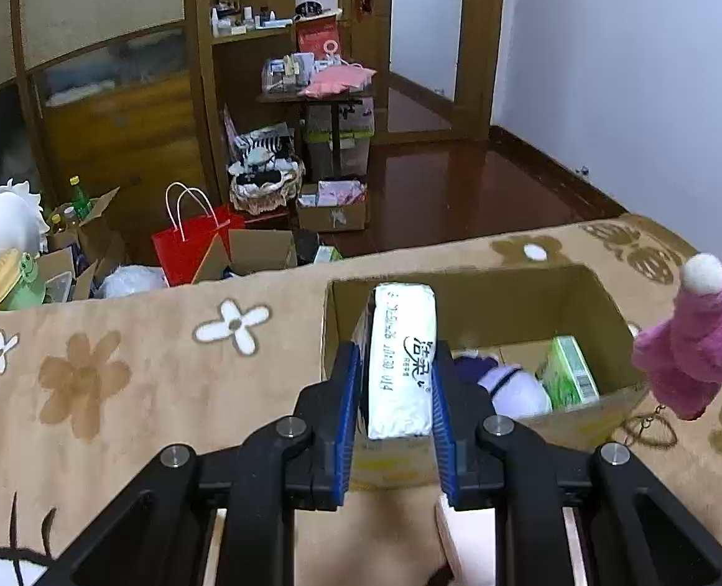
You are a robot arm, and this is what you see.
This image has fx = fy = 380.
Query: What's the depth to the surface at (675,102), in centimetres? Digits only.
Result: 91.0
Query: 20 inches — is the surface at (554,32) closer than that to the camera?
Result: no
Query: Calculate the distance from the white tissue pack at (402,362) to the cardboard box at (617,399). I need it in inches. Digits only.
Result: 8.2
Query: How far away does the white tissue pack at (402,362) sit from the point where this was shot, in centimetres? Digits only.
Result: 10.7
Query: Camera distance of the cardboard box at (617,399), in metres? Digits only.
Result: 0.218
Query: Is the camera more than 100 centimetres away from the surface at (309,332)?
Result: no
